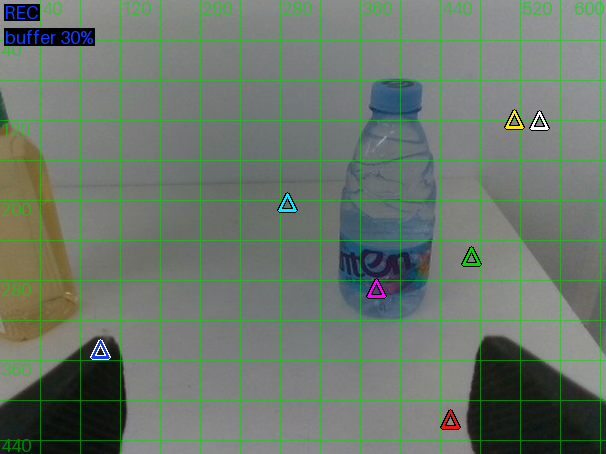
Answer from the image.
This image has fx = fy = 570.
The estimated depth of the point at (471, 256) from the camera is 498 millimeters.
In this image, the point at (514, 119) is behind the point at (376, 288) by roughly 215 millimeters.
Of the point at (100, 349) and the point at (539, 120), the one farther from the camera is the point at (539, 120).
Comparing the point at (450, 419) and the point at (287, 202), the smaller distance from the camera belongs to the point at (450, 419).
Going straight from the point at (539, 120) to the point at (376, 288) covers 329 millimeters.
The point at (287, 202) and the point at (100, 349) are 494 millimeters apart.
